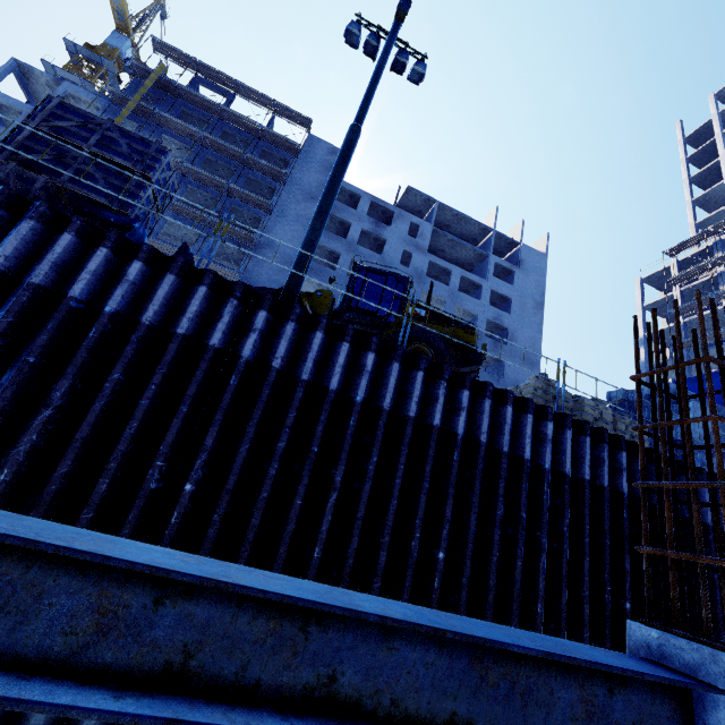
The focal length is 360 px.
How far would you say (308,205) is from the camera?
119ft

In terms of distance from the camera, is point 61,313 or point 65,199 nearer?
point 61,313

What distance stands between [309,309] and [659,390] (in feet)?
29.1

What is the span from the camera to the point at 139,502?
15.5ft

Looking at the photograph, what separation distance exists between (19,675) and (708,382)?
11.5 ft

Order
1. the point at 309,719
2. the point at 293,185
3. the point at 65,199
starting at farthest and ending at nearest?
the point at 293,185 → the point at 65,199 → the point at 309,719

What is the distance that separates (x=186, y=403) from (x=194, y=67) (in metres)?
44.7

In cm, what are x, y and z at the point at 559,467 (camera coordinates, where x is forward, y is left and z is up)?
(723, -392, -209)

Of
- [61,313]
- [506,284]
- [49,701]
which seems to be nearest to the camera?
[49,701]

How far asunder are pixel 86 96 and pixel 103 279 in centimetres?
3984

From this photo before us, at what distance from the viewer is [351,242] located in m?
36.5

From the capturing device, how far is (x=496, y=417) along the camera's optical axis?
713cm

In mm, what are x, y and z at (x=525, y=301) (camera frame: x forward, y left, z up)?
(42188, -18918, 7053)

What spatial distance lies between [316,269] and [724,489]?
1348 inches

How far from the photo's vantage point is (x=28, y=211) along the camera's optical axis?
17.8ft

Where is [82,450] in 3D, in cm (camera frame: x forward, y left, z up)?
(471, 365, -114)

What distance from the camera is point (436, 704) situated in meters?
1.42

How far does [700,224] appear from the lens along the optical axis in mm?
44688

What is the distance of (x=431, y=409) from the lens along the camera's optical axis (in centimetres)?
664

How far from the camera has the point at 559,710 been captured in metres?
1.56

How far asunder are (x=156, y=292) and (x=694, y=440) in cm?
1322

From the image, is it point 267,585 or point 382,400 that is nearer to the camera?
point 267,585

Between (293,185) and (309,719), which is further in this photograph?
(293,185)
